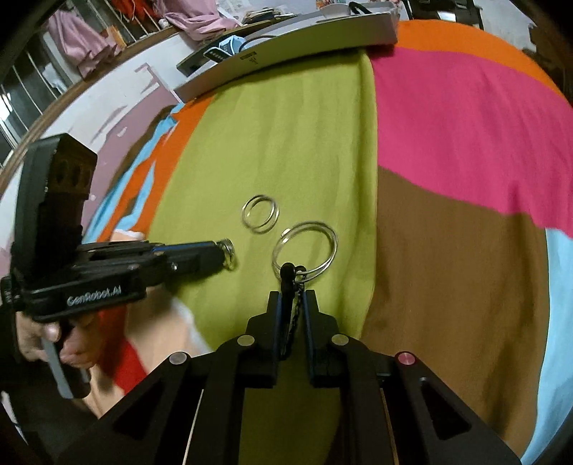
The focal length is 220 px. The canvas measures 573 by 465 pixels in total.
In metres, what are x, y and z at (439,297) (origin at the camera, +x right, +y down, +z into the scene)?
(0.079, 0.029, 0.092)

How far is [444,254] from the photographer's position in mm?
98

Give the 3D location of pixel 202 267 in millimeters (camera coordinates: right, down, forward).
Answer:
(-53, 16, 130)

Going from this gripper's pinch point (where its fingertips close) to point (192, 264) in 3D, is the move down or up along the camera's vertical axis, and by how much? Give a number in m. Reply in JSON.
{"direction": "up", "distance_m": 0.023}

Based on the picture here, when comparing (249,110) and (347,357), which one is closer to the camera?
(347,357)

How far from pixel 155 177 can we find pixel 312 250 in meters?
0.319

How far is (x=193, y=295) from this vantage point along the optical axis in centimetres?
14.6

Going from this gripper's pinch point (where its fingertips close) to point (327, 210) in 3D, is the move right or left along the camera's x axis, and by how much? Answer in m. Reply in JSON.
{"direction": "right", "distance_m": 0.025}

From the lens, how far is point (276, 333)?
2.97 inches

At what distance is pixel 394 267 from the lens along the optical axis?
0.353 ft

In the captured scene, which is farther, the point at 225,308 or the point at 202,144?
the point at 202,144

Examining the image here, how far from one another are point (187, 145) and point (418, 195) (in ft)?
0.759

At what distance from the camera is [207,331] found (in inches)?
5.28

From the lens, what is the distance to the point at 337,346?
0.215 feet

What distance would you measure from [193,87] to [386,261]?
0.340m

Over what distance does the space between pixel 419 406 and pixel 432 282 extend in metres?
0.077

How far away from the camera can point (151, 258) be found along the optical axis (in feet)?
0.321

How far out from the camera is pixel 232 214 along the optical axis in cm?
16.6

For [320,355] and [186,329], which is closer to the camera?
[320,355]

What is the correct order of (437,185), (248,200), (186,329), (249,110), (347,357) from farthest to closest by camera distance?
(249,110), (248,200), (186,329), (437,185), (347,357)

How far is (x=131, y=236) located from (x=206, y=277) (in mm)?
224

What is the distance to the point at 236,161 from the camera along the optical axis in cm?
18.0

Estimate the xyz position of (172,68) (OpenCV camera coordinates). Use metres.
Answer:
(-0.653, -0.975, 0.820)

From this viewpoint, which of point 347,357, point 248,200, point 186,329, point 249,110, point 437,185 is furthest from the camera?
point 249,110

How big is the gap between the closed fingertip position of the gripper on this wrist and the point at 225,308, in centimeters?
4.5

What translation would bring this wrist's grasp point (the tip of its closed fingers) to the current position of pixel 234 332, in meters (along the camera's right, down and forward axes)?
(-0.035, 0.021, -0.001)
